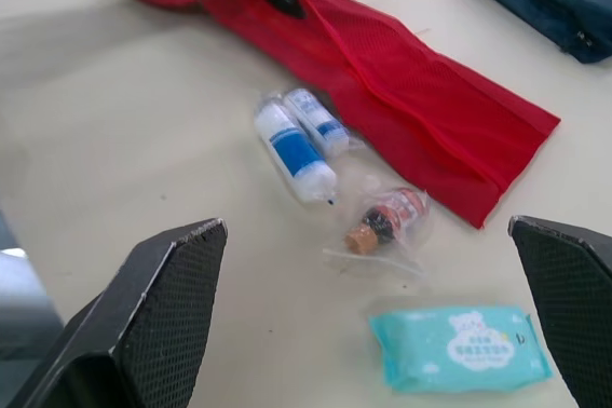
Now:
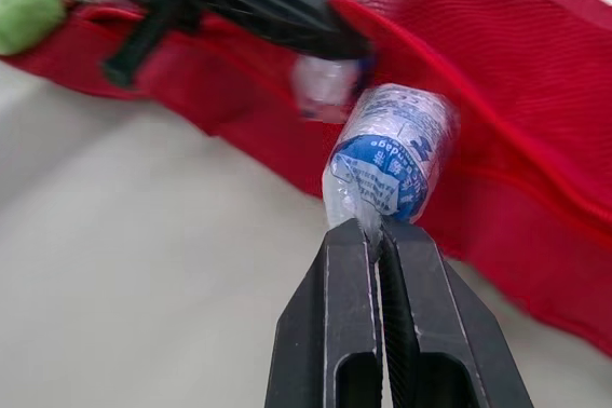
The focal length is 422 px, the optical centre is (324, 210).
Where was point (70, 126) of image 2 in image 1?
[147, 22]
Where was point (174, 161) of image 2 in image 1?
[208, 51]
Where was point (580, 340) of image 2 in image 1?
[375, 144]
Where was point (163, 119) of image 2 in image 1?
[203, 31]
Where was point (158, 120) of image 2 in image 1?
[200, 31]
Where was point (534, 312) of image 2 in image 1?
[360, 130]
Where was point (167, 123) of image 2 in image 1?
[205, 34]
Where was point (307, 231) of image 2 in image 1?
[272, 91]
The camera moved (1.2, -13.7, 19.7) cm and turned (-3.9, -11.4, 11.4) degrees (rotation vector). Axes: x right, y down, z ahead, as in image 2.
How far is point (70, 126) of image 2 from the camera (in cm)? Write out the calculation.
Match in image 1: (147, 22)
Lens distortion: small
Without the rotation = (147, 22) rotated by (3.9, 11.4, -11.4) degrees = (201, 31)
Parallax in x = 201 - 70 = 131 px
Pixels from centre = 201 - 324 = -123 px
Depth = (focal length * move right - pixels from centre * move ahead) / parallax = (422 * 1.2 - (-123) * 19.7) / 131 = (506.4 - (-2423.1)) / 131 = 2929.5 / 131 = 22.4 cm
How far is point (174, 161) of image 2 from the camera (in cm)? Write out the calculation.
Match in image 1: (208, 51)
Lens distortion: small
Without the rotation = (208, 51) rotated by (3.9, 11.4, -11.4) degrees = (261, 43)
Parallax in y = 43 - 161 = -118 px
Pixels from centre = 43 - 210 = -167 px
Depth = (focal length * move down - pixels from centre * move ahead) / parallax = (422 * (-13.7) - (-167) * 19.7) / (-118) = (-5781.4 - (-3289.9)) / (-118) = -2491.5 / (-118) = 21.1 cm
